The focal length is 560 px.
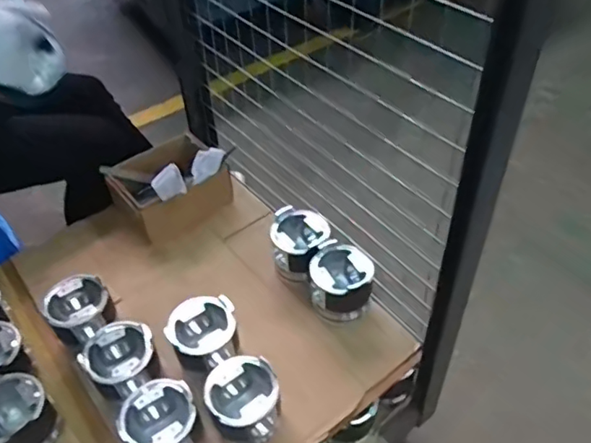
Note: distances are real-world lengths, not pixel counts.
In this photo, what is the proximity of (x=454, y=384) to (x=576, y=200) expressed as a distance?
2.674ft

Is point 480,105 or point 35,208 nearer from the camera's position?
point 480,105

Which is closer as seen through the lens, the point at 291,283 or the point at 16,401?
the point at 16,401

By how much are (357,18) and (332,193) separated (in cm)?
92.6

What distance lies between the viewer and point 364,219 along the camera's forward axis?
1.60m

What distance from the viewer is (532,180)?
1.76 m

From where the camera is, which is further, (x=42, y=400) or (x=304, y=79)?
(x=304, y=79)

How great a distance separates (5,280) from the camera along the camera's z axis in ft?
3.27

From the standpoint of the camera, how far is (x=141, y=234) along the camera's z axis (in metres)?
1.05

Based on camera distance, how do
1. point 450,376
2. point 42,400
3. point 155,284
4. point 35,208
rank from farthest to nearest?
point 35,208
point 450,376
point 155,284
point 42,400

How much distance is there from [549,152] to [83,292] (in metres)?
1.49

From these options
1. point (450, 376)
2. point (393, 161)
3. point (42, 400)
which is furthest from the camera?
point (393, 161)

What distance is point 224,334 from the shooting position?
2.674 feet

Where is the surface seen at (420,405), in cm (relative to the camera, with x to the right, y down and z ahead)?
(21.2, 31.4, 94.9)

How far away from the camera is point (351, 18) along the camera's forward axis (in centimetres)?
215.3

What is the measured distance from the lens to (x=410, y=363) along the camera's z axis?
88.0cm

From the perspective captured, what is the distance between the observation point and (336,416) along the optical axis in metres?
0.82

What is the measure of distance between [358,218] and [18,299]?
0.92 m

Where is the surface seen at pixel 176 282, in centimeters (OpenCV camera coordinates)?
(-21.6, 11.1, 101.4)

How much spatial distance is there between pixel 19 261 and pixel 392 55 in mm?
1694

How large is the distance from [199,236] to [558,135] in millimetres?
1297

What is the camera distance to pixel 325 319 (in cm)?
93.1

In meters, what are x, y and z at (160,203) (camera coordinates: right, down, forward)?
(-0.248, -0.032, 1.020)
